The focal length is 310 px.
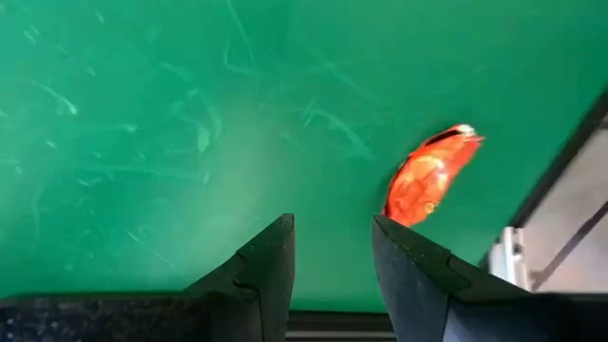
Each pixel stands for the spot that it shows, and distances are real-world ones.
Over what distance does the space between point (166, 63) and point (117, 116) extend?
3.8 centimetres

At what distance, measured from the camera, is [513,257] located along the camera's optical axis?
25.7 cm

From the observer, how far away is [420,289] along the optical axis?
0.07m

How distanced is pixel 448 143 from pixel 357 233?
90mm

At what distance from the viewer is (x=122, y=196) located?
0.582ft

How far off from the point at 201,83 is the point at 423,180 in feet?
0.45

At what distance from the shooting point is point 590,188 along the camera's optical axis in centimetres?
25.6

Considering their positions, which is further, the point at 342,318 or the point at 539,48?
the point at 342,318

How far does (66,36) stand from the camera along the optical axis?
0.442ft

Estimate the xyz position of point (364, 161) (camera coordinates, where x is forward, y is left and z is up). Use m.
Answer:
(0.198, -0.037, 0.008)

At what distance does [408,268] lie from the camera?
0.08 meters

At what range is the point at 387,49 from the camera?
6.50 inches

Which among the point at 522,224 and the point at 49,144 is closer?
the point at 49,144

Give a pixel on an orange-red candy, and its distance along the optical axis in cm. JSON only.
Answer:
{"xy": [429, 175], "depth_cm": 18.6}

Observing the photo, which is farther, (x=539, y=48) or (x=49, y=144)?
(x=539, y=48)

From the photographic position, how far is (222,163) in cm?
18.0

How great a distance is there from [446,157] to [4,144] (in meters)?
0.23

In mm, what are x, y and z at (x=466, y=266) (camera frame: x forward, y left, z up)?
(68, -36, -21)
